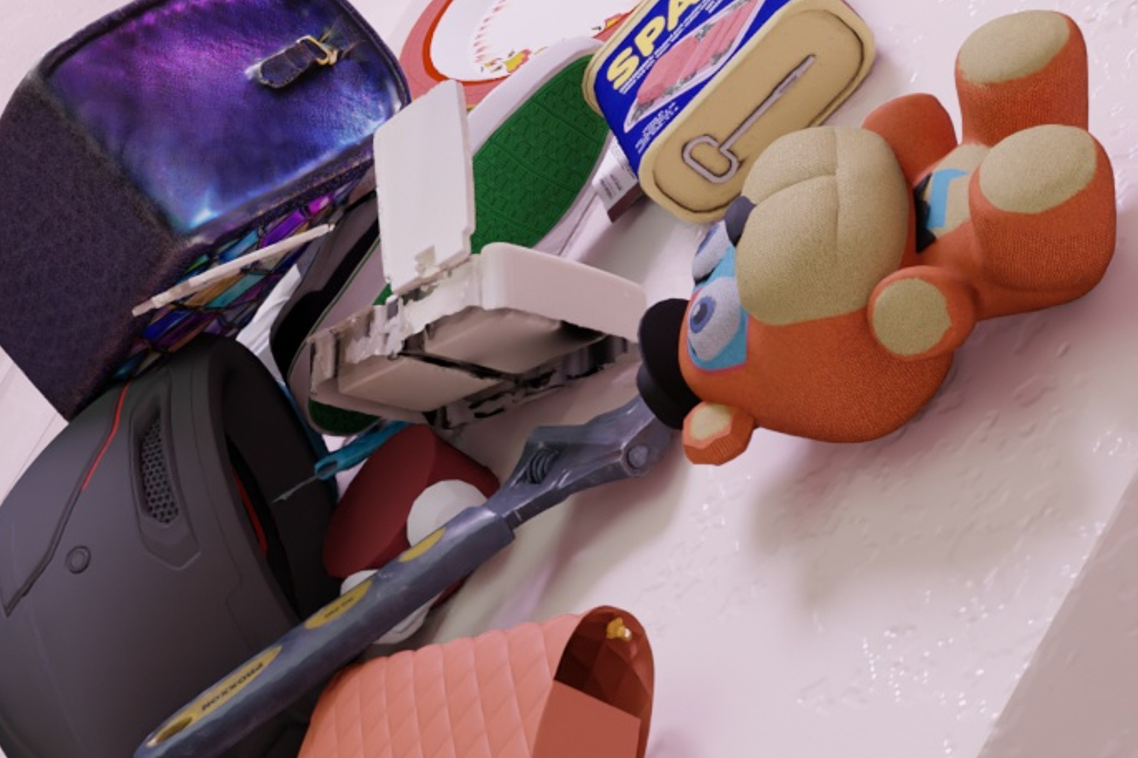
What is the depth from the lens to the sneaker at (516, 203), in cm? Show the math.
Edges: (597, 44), (314, 427)
Actual size across the line of sight ≈ 24.0 cm
Apparent size = sqrt((597 - 314)^2 + (427 - 44)^2) = 476 px
Focal length ≈ 1520 px
Distance = focal length * actual size / apparent size = 1520 * 24.0 / 476 = 76.6 cm
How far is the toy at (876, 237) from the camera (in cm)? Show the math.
Edges: (640, 397), (1088, 77)
Actual size across the line of sight ≈ 17.5 cm
Apparent size = sqrt((1088 - 640)^2 + (397 - 77)^2) = 551 px
Distance = focal length * actual size / apparent size = 1520 * 17.5 / 551 = 48.3 cm
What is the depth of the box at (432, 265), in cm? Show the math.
Edges: (145, 311), (456, 81)
Actual size across the line of sight ≈ 17.0 cm
Apparent size = sqrt((456 - 145)^2 + (311 - 81)^2) = 387 px
Distance = focal length * actual size / apparent size = 1520 * 17.0 / 387 = 66.8 cm
